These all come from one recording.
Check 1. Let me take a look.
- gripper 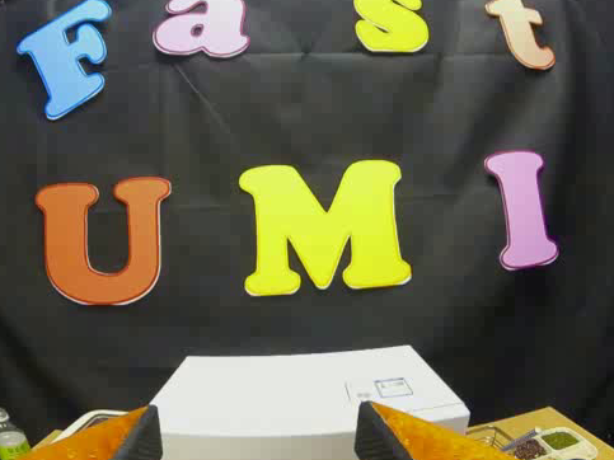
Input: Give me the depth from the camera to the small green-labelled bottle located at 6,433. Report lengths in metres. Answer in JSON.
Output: {"estimate_m": 0.40}
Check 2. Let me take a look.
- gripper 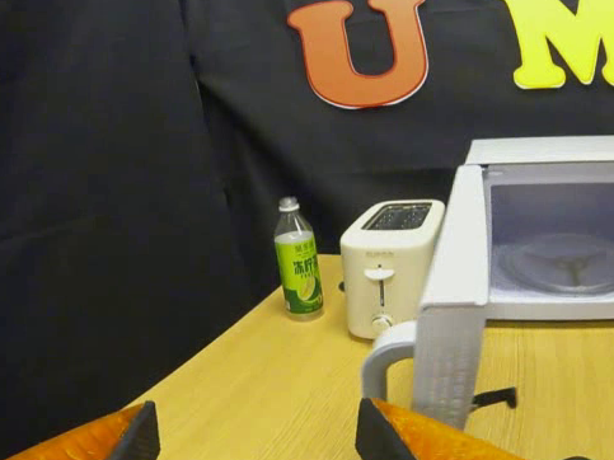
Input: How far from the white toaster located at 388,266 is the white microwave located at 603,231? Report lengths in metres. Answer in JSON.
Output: {"estimate_m": 0.41}
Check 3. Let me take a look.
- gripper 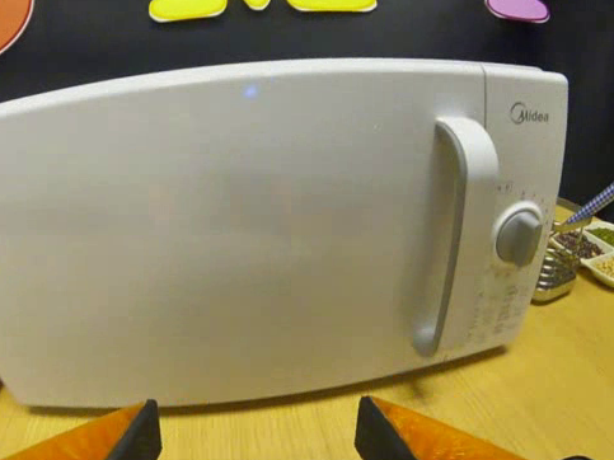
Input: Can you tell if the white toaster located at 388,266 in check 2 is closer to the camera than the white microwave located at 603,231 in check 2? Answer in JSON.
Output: {"estimate": true}
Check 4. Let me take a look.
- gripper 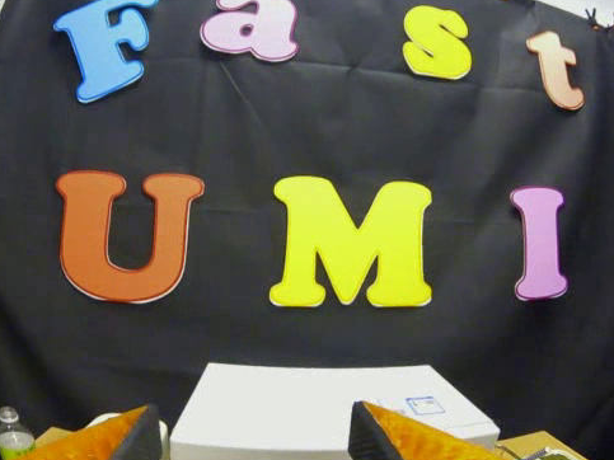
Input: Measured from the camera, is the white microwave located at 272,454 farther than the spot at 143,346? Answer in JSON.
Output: {"estimate": false}
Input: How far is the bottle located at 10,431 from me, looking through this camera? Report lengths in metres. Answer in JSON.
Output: {"estimate_m": 0.37}
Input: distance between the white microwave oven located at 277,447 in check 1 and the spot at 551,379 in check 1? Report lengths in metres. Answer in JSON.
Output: {"estimate_m": 0.75}
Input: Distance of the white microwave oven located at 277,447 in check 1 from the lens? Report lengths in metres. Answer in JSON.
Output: {"estimate_m": 0.37}
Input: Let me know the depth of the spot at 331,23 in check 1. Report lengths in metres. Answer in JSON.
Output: {"estimate_m": 0.84}
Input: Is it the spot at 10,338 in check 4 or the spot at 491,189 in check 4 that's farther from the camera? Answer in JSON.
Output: {"estimate": "spot at 491,189 in check 4"}
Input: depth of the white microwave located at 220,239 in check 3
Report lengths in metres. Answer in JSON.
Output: {"estimate_m": 0.20}
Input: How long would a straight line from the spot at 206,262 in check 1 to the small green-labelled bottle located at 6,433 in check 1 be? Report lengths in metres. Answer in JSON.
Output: {"estimate_m": 0.52}
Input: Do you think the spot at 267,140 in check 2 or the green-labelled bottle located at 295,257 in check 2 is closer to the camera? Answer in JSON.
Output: {"estimate": "green-labelled bottle located at 295,257 in check 2"}
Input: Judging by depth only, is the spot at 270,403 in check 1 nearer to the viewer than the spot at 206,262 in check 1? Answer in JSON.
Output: {"estimate": true}
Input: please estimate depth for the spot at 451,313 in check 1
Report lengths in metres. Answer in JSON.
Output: {"estimate_m": 0.80}
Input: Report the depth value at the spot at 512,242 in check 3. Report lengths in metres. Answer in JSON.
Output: {"estimate_m": 0.25}
